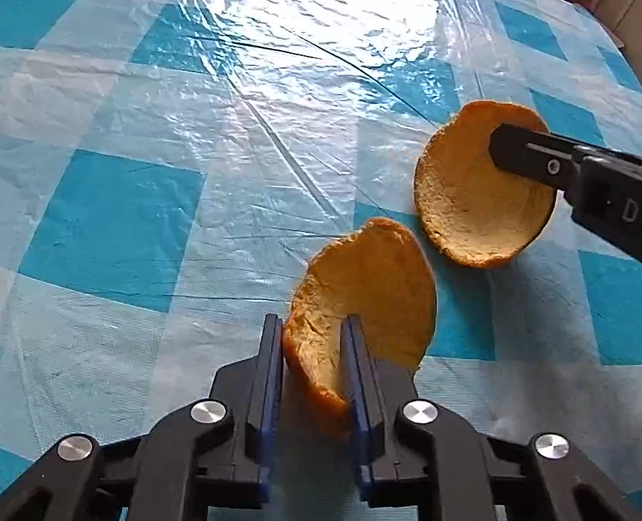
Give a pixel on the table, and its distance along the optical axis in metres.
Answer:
(139, 155), 0.153 metres

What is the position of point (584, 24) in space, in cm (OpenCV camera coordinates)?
(25.4, -21.5, 31.3)

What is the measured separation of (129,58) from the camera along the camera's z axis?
176mm

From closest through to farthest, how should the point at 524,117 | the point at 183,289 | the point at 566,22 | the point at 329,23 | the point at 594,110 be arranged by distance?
the point at 183,289 < the point at 524,117 < the point at 329,23 < the point at 594,110 < the point at 566,22

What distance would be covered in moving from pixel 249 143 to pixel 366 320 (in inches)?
3.35

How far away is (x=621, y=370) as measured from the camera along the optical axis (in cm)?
15.2

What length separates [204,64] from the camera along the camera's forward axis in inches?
7.24

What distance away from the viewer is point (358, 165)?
17.3 cm

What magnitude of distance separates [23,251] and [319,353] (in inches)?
4.12

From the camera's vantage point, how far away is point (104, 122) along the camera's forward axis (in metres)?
0.156

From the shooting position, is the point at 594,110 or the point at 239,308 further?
the point at 594,110

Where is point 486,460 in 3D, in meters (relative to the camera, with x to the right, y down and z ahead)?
(0.031, 0.038, 0.072)

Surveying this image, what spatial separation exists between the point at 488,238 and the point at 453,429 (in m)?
0.098

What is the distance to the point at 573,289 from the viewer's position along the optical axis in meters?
0.167

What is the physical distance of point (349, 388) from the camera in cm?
9.9

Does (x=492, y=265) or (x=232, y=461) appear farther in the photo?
(x=492, y=265)

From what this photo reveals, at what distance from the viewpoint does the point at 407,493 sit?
69 millimetres

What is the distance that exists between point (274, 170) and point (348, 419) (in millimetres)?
98
